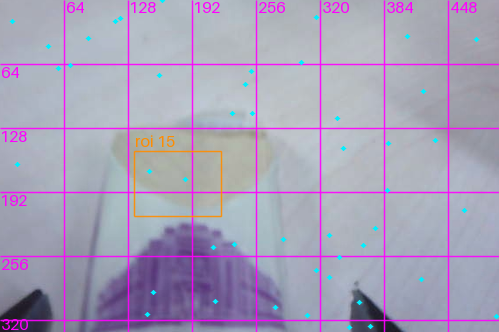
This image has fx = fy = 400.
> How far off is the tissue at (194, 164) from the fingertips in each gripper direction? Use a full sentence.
The displacement from the fingertips to the tissue at (194, 164) in the end-effector frame is 0.1 in left, 0.7 in up and 1.4 in forward.
